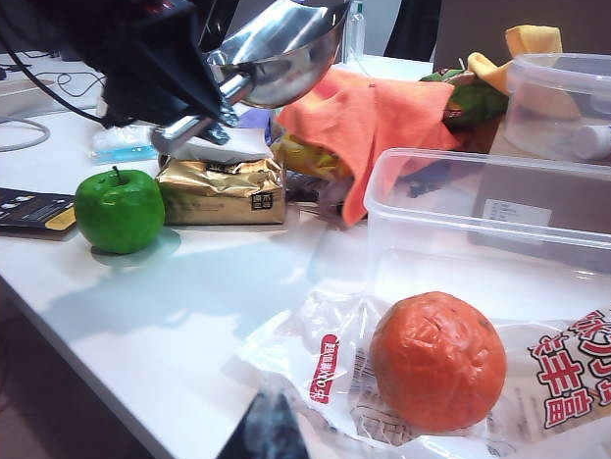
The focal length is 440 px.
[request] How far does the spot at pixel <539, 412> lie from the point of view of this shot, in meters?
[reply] Roughly 0.245 meters.
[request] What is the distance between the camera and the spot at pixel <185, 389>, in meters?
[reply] Roughly 0.294 meters.
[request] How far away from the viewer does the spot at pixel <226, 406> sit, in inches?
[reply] Around 11.1 inches.
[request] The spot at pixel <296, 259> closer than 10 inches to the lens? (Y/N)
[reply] N
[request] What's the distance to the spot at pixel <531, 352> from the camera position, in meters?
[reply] 0.268 meters, roughly.
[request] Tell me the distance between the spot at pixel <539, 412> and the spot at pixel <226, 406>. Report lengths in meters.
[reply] They're about 0.183 meters apart.
